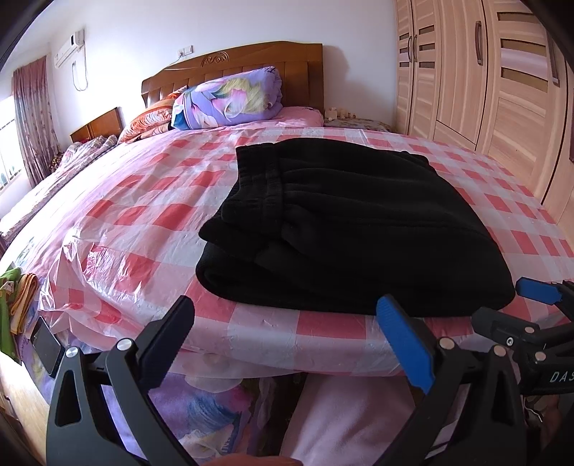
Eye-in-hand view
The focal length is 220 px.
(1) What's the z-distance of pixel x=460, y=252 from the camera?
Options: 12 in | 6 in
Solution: 6 in
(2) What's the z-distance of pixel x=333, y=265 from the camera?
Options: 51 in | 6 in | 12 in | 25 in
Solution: 6 in
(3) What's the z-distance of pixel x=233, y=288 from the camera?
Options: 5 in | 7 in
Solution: 7 in
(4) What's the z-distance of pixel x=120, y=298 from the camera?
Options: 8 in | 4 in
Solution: 8 in
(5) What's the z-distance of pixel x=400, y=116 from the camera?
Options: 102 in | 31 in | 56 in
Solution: 56 in
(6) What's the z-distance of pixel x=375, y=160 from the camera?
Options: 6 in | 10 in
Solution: 10 in
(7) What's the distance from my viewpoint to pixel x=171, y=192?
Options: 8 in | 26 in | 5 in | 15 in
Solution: 15 in
